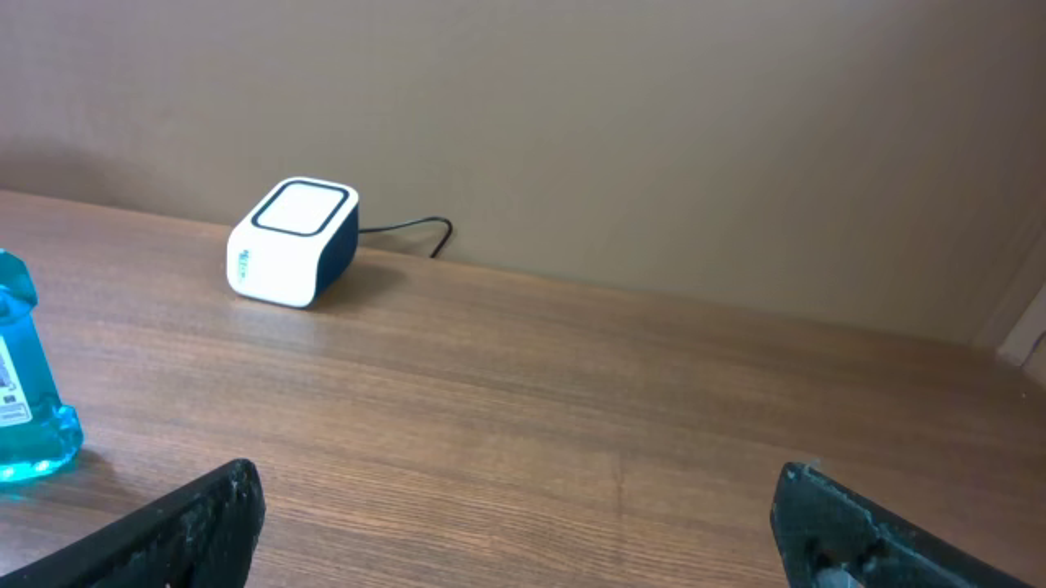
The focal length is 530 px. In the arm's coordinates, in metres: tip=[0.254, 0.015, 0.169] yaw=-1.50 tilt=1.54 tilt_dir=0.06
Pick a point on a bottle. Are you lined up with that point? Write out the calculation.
Bottle: at (41, 433)
Going straight down, the gripper lands: below the image
Error right in the image ≈ -0.236 m
Error up in the image ≈ 0.149 m
Image right, in the arm's axes = (cos(yaw), sin(yaw)) = (cos(-1.50), sin(-1.50)) = (0.071, -0.997)
Image up, in the arm's axes = (-sin(yaw), cos(yaw)) = (0.997, 0.071)
Move = error right × image right + error up × image up = -0.236 × (0.071, -0.997) + 0.149 × (0.997, 0.071) = (0.132, 0.246) m
Goal = tip + move = (0.254, 0.015) + (0.132, 0.246) = (0.386, 0.261) m
Length of the move = √(0.132² + 0.246²) = 0.279 m
Lined up (within 0.02 m)? 0.279 ≥ 0.02, so no
